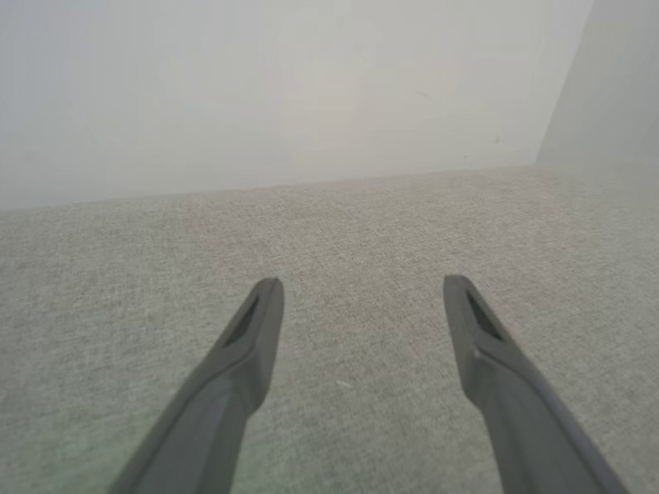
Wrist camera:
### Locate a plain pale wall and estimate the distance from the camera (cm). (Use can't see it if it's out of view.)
column 173, row 60, 37.6 centimeters

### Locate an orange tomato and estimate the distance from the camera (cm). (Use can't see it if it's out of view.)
can't see it

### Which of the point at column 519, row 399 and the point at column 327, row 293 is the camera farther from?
point at column 327, row 293

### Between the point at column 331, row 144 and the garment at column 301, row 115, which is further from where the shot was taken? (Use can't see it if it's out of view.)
can't see it

